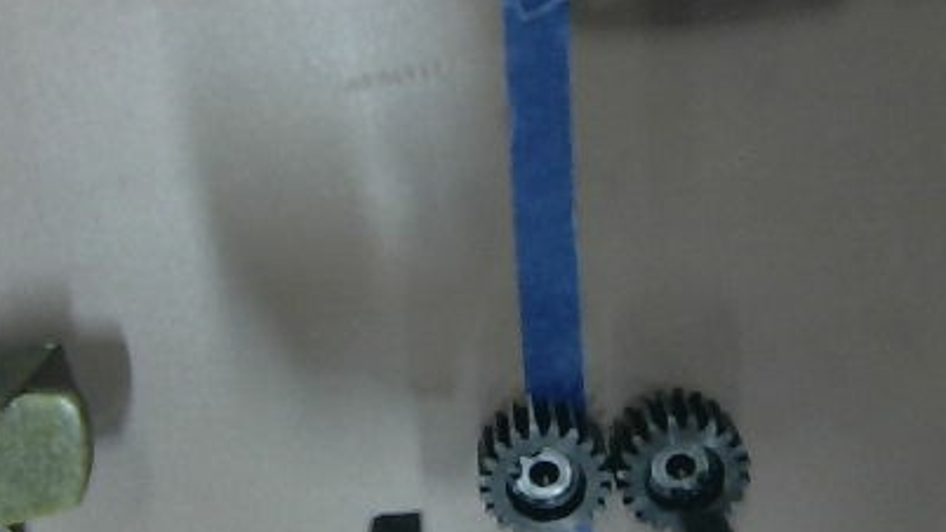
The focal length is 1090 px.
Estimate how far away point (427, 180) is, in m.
0.174
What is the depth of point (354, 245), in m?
0.177
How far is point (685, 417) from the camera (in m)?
0.176
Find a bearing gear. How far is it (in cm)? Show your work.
Location: (542, 462)
Edge pixels: (478, 469), (608, 469)
Apparent size = 608 − 478 = 130 px
Actual size ≈ 2.1 cm
Depth = focal length × actual size ÷ apparent size = 1090 × 2.1 ÷ 130 = 17.6 cm
